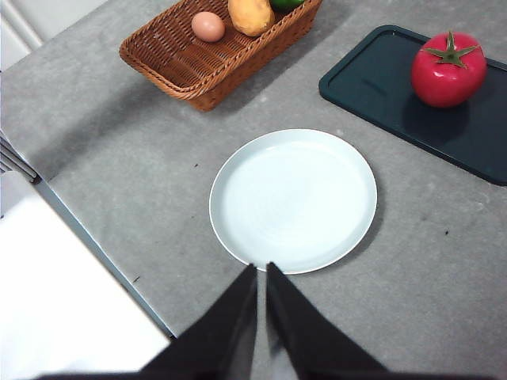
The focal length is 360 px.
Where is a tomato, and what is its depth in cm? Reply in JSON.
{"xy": [449, 62], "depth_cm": 38.3}
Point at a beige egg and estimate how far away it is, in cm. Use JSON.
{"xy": [208, 27], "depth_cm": 54.9}
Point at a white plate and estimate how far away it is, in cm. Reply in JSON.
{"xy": [293, 197], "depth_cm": 40.6}
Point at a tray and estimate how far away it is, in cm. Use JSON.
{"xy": [465, 134], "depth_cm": 40.4}
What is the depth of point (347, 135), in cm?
44.1
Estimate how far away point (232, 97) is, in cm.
51.8
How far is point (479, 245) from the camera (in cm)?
34.3
